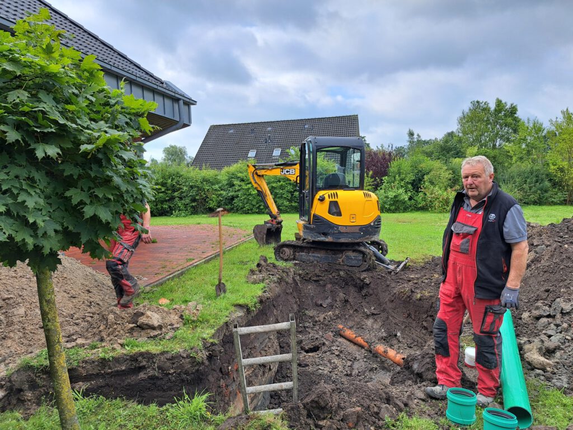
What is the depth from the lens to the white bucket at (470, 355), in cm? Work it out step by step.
Opposite edges: (469, 346), (469, 367)
Actual span across the line of sight ≈ 22.4 cm
Span in pixels = 367 - 346 = 21 px
Focal length ≈ 360 px
Distance from the camera = focal length * actual span / span in pixels = 360 * 22.4 / 21 = 384.0 cm
